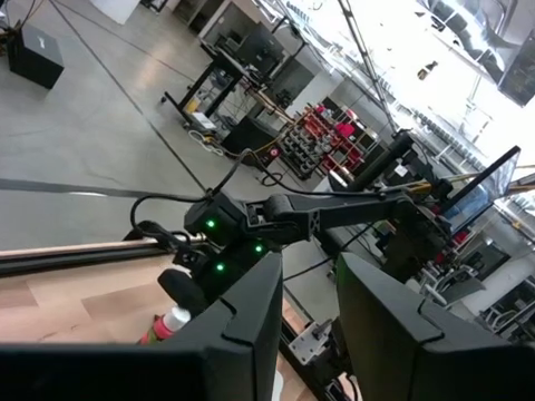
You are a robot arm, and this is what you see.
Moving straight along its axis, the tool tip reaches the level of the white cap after 27.7 centimeters.
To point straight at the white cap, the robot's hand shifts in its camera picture down.
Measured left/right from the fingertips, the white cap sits 13.9 centimeters to the left.
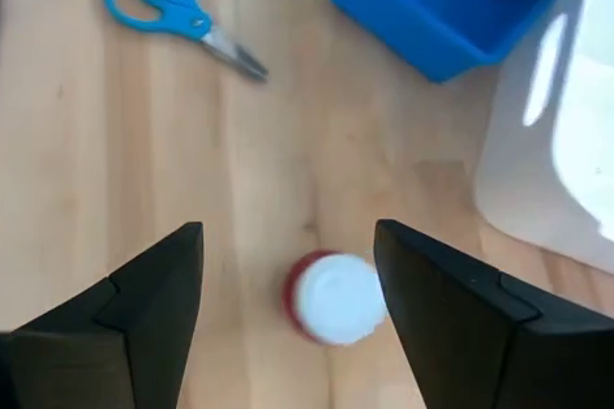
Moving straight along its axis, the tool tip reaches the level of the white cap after 1.2 centimeters.
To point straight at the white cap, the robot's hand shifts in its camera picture down.
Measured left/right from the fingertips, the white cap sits 1.5 centimeters to the right.
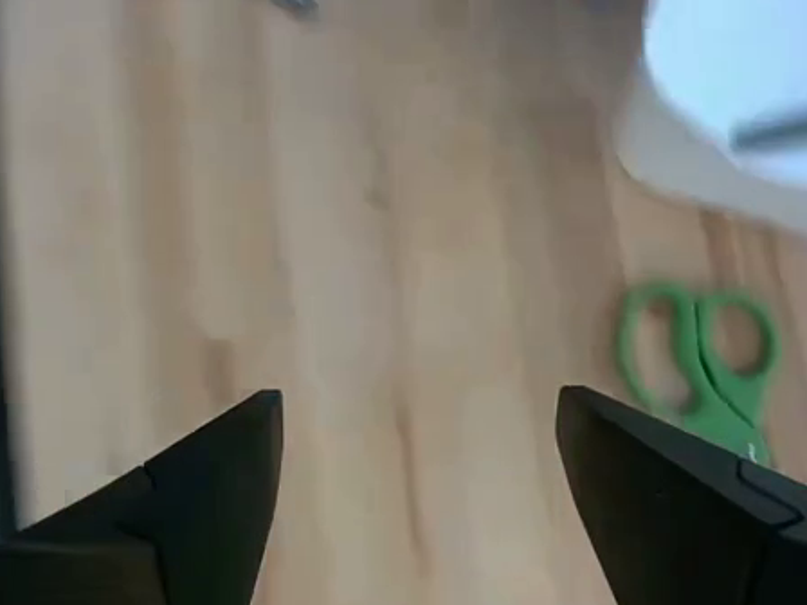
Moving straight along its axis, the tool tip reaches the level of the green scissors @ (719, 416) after 9.7 centimeters.
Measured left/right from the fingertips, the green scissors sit 11.7 centimeters to the right.
